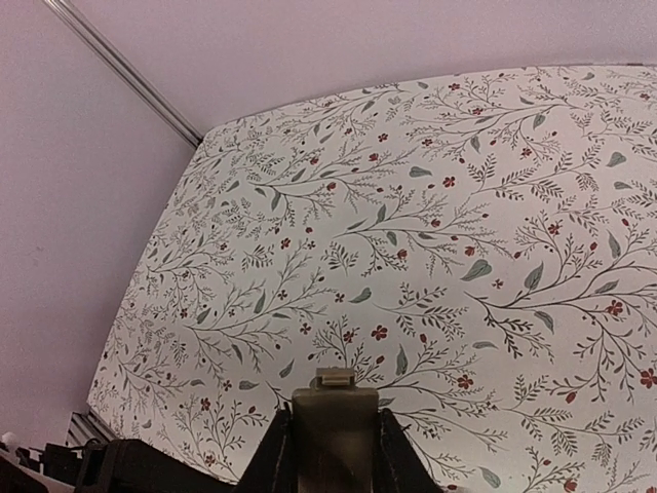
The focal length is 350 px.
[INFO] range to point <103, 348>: 63.9 cm.
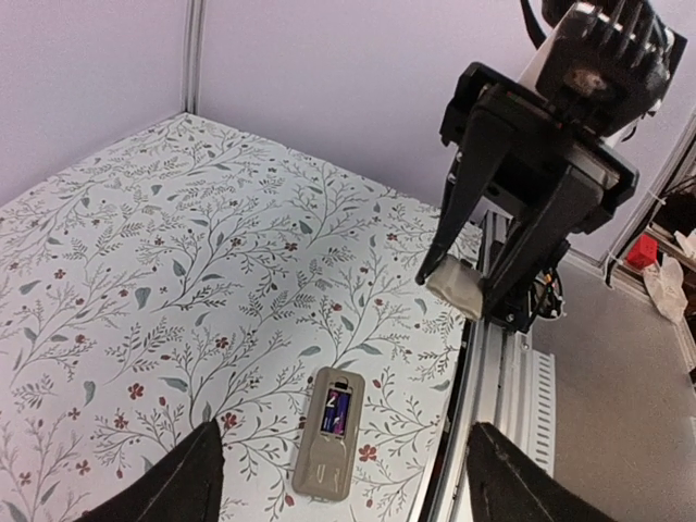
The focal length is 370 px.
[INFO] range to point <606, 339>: 50.0 cm.
